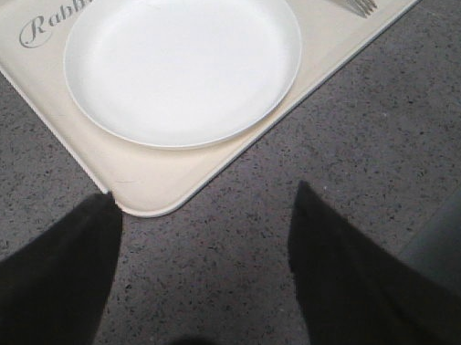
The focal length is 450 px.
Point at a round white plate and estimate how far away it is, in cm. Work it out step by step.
Pixel: (184, 52)
Edge pixels: (65, 56), (300, 56)
Size in the image = 300 - 65 = 235 px
True size ≈ 18.2 cm
Distance = focal length · true size / size in the image = 450 · 18.2 / 235 = 34.9 cm
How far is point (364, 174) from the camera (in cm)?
30.1
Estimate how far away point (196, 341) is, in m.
0.256
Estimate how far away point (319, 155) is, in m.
0.311
